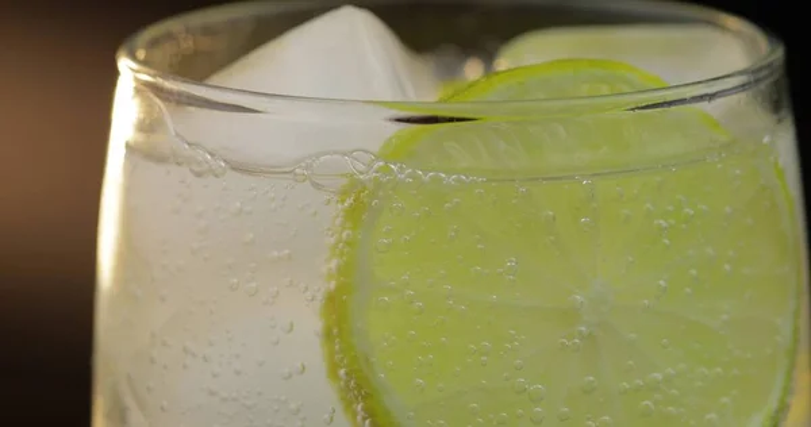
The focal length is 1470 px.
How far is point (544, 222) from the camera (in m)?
0.115
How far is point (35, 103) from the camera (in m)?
0.202
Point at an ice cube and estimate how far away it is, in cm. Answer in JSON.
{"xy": [637, 47], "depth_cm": 16.1}
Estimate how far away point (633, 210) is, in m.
0.117
